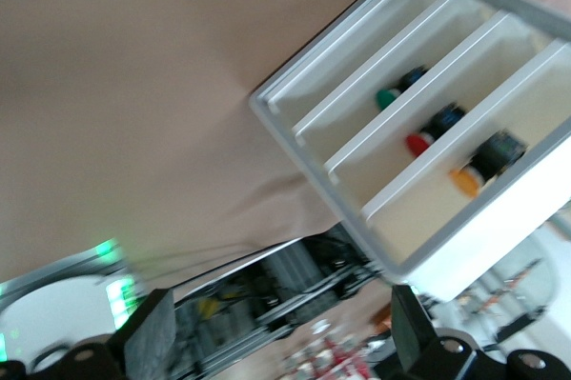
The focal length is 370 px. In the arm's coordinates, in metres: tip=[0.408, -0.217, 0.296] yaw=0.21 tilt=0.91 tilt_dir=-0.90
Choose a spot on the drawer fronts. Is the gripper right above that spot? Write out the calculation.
Drawer fronts: pixel (429, 104)
Spot straight below the gripper: (129, 8)
Offset right in the image ≈ 0.252 m
Offset up in the image ≈ -0.117 m
Image right, in the arm's axes = (cos(yaw), sin(yaw)) = (cos(0.21), sin(0.21)) = (0.978, 0.208)
Image up, in the arm's axes = (-sin(yaw), cos(yaw)) = (-0.208, 0.978)
Move = offset right · image right + offset up · image up = 0.252 · (0.978, 0.208) + (-0.117) · (-0.208, 0.978) = (0.271, -0.062) m
Goal = tip + move = (0.408, -0.217) + (0.271, -0.062) = (0.679, -0.279) m
Length of the move = √(0.271² + (-0.062)²) = 0.278 m
Lined up (within 0.02 m)? 0.278 ≥ 0.02, so no
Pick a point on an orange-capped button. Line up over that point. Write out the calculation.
Orange-capped button: pixel (467, 178)
Spot straight below the gripper: (129, 8)
Offset right in the image ≈ 0.247 m
Offset up in the image ≈ -0.160 m
Image right, in the arm's axes = (cos(yaw), sin(yaw)) = (cos(0.21), sin(0.21)) = (0.978, 0.208)
Image up, in the arm's axes = (-sin(yaw), cos(yaw)) = (-0.208, 0.978)
Move = offset right · image right + offset up · image up = 0.247 · (0.978, 0.208) + (-0.160) · (-0.208, 0.978) = (0.275, -0.105) m
Goal = tip + move = (0.408, -0.217) + (0.275, -0.105) = (0.683, -0.322) m
Length of the move = √(0.275² + (-0.105)²) = 0.294 m
Lined up already (within 0.02 m)? 0.294 ≥ 0.02, so no
